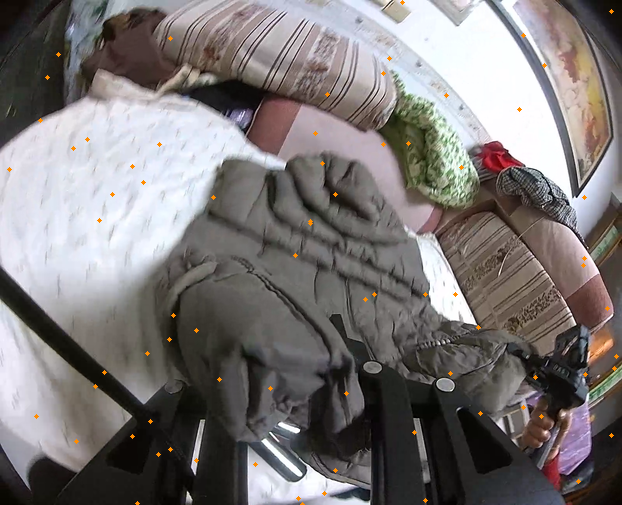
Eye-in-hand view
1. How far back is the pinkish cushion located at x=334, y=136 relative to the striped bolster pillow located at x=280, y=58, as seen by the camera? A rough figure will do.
It's 0.18m farther away.
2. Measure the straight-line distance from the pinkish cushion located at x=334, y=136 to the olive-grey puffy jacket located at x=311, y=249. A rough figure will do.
Roughly 0.46m.
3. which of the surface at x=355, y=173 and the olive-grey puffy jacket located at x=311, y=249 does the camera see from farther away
The surface at x=355, y=173 is the farther one.
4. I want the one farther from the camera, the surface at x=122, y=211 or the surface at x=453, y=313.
The more distant is the surface at x=453, y=313.
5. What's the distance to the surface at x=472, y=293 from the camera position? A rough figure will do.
That's 0.74m.
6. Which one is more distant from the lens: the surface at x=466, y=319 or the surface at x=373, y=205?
the surface at x=466, y=319
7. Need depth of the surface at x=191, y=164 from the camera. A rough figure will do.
Depth: 0.41m.
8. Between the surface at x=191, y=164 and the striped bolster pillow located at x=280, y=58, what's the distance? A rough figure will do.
About 0.38m.
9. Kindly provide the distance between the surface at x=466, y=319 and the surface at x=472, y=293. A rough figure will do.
The distance is about 0.15m.
